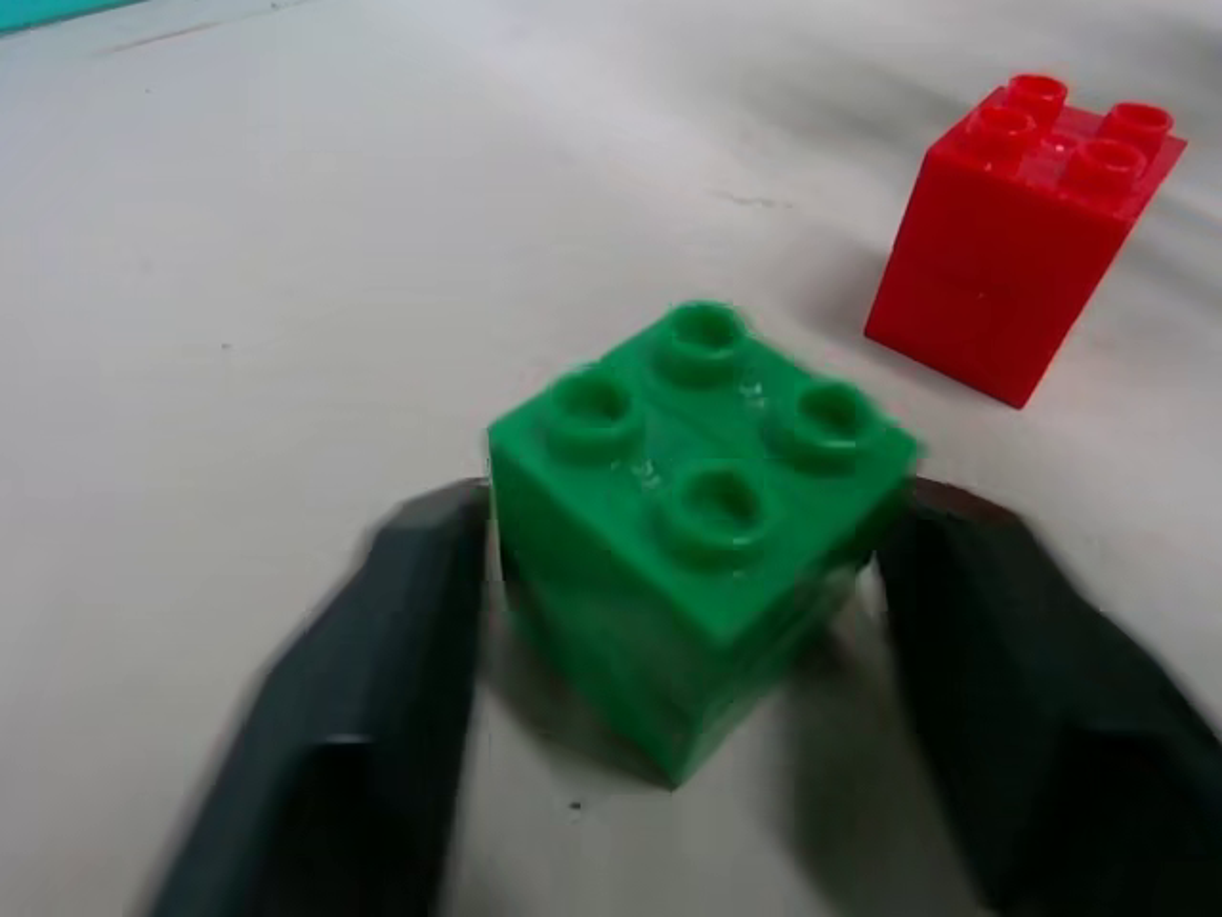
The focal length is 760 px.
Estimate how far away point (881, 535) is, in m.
0.084
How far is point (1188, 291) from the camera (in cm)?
14.0
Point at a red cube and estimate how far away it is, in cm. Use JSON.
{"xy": [1033, 190], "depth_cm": 9.8}
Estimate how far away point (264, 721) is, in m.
0.063
